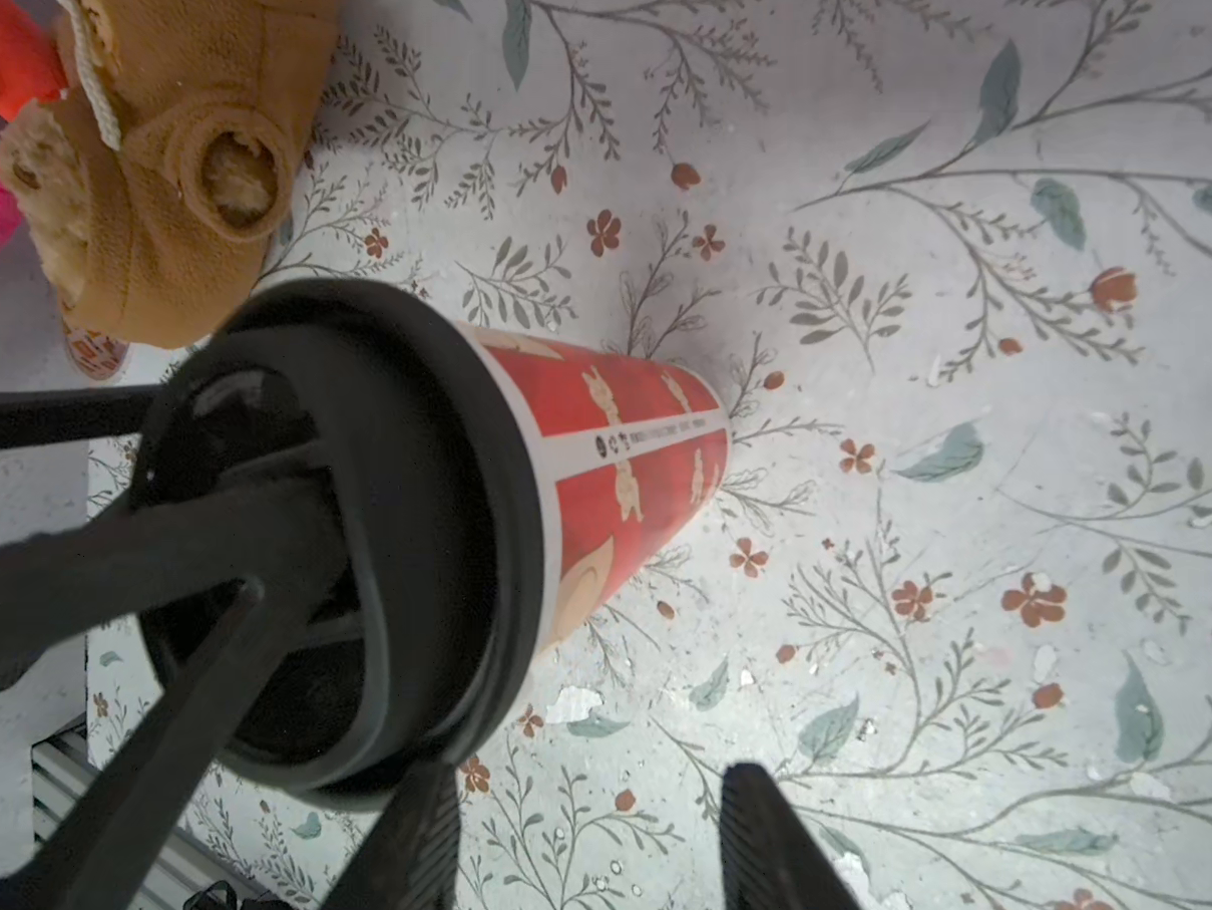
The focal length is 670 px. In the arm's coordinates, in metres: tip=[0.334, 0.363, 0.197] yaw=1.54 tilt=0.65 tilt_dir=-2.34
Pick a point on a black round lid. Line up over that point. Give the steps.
Black round lid: at (435, 480)
Where the gripper would land: (826, 552)
Error right in the picture ≈ -0.028 m
Error up in the picture ≈ 0.041 m
Picture right, in the arm's axes = (cos(yaw), sin(yaw)) = (cos(1.54), sin(1.54)) = (0.031, 1.000)
Picture up, in the arm's axes = (-sin(yaw), cos(yaw)) = (-1.000, 0.031)
Move = error right × picture right + error up × picture up = -0.028 × (0.031, 1.000) + 0.041 × (-1.000, 0.031) = (-0.042, -0.027) m
New position = tip + move = (0.334, 0.363) + (-0.042, -0.027) = (0.292, 0.336) m
Distance to move = √((-0.042)² + (-0.027)²) = 0.050 m
Already lined up (within 0.02 m)? 0.050 ≥ 0.02, so no
